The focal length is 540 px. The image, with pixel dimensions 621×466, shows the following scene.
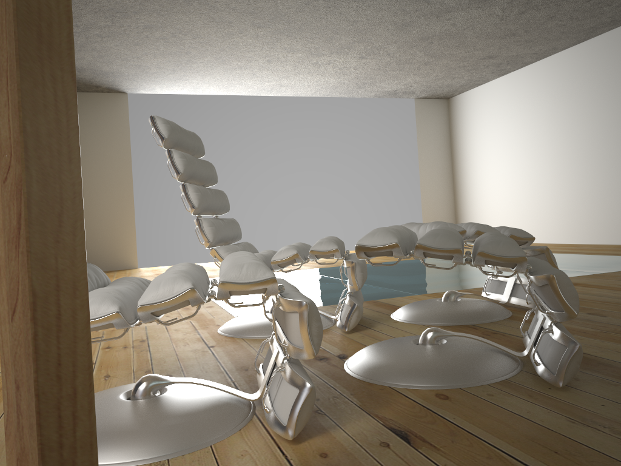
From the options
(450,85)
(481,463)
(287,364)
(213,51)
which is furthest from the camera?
(450,85)

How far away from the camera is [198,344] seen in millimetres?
2202

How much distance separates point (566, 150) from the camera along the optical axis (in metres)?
6.83

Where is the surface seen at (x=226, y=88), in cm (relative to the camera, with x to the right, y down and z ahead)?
(-118, -181, 758)

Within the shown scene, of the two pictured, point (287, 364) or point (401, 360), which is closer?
point (287, 364)

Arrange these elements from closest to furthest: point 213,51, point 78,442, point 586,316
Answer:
1. point 78,442
2. point 586,316
3. point 213,51

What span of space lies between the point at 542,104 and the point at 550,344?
651 cm

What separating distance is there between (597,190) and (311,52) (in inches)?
149

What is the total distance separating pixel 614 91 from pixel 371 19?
119 inches

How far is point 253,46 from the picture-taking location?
5902 millimetres

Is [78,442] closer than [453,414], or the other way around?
[78,442]

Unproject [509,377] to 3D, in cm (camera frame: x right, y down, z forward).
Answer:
(55, 45, 150)

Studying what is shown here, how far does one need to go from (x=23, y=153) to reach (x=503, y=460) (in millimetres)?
945

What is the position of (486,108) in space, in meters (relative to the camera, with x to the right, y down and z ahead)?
(2.71, -1.66, 8.27)

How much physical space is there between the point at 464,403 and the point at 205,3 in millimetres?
4312

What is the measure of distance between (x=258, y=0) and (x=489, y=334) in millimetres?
3742

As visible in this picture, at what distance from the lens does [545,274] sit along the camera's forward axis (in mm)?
1363

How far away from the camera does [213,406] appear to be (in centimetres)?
128

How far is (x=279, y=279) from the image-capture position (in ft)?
5.37

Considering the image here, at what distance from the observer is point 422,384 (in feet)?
4.78

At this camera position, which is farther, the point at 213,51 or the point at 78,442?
the point at 213,51

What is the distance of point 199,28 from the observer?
5.28 m

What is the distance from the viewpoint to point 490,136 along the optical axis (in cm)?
822
